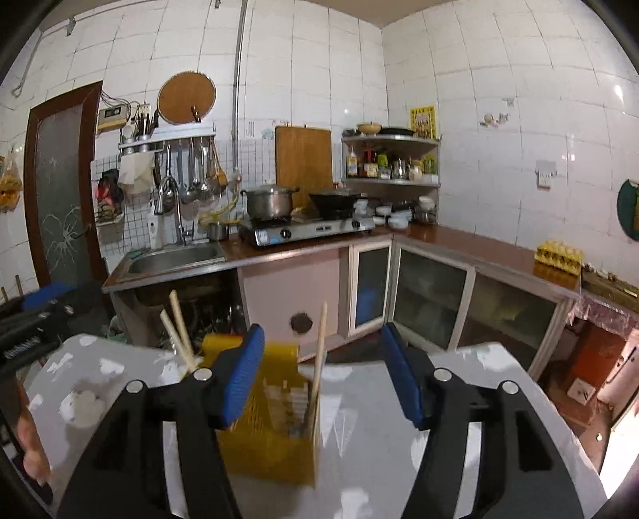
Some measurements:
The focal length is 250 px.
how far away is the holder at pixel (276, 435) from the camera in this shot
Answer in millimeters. 167
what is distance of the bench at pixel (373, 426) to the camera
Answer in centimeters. 28.6
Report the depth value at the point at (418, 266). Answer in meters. 1.331
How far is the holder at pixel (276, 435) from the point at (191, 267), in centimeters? 86.7
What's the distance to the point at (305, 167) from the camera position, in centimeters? 160.4
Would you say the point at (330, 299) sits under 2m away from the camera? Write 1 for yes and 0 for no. 1
